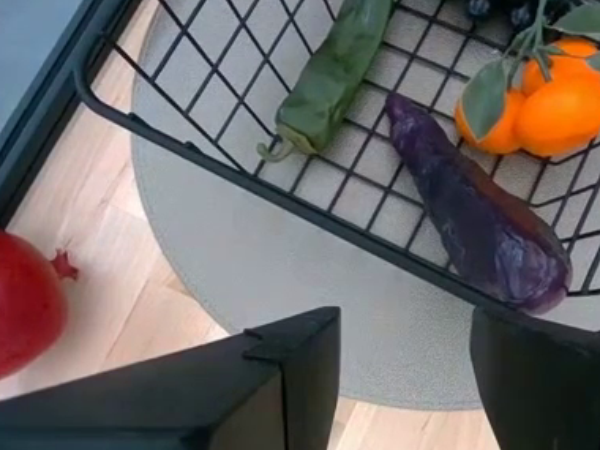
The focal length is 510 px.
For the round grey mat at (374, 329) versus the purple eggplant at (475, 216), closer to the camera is the purple eggplant.
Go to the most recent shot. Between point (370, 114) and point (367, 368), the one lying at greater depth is point (370, 114).
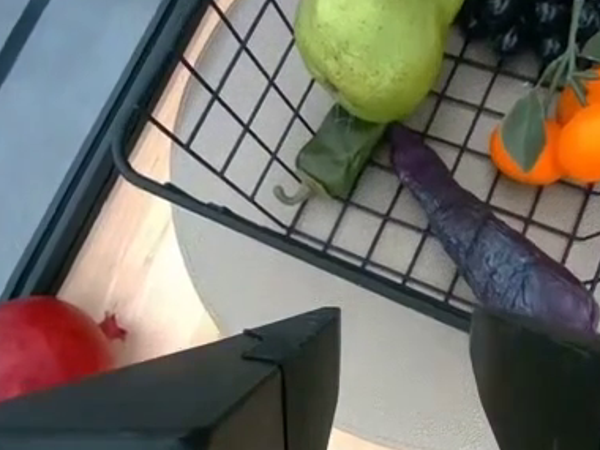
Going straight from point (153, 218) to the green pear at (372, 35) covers 19.6 centimeters.
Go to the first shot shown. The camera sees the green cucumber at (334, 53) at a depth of 30.8 centimeters.
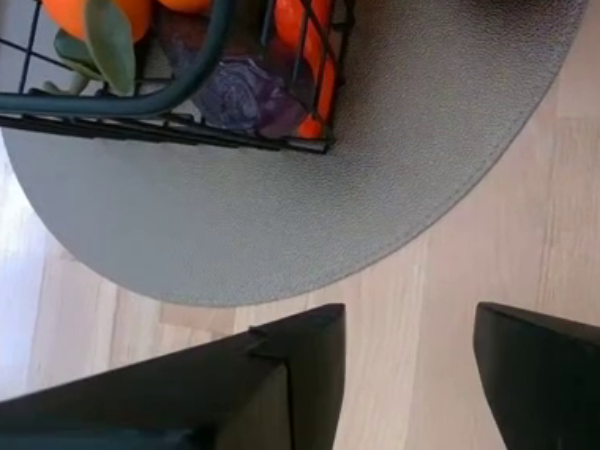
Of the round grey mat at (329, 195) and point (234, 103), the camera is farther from the round grey mat at (329, 195).
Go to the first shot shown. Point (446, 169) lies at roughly 25.9 centimeters from the camera.
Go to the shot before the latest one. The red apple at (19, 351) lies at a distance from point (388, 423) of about 18.7 centimeters.
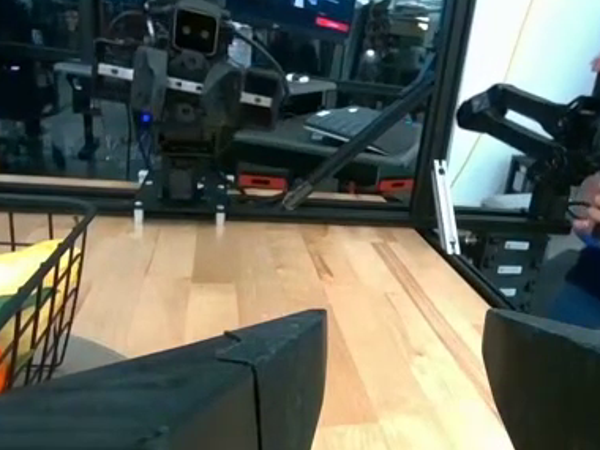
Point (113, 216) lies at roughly 78.4 centimeters from the camera.
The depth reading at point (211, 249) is 70.2 centimeters.
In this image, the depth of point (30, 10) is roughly 232.3 centimeters.
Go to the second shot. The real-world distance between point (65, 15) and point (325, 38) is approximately 168.6 centimeters.
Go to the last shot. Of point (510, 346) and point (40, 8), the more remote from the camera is point (40, 8).
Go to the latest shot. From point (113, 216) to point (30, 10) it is 197.3 centimeters.
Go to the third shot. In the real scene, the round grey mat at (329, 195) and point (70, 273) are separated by 16.5 centimeters, point to point.
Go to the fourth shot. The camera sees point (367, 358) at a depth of 49.5 centimeters.
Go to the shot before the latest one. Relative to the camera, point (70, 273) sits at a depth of 31.1 centimeters.
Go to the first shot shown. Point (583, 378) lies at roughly 6.0 centimeters from the camera.
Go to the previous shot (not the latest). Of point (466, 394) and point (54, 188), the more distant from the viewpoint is point (54, 188).
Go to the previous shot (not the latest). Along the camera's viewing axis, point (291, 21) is 19.7 centimeters out.
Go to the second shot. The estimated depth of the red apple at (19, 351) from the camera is 25.8 centimeters.
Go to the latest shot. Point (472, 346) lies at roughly 52.2 centimeters from the camera.
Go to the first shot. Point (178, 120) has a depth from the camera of 34.4 centimeters.
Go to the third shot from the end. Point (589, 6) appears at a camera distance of 27.4 centimeters.
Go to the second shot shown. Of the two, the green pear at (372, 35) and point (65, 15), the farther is point (65, 15).
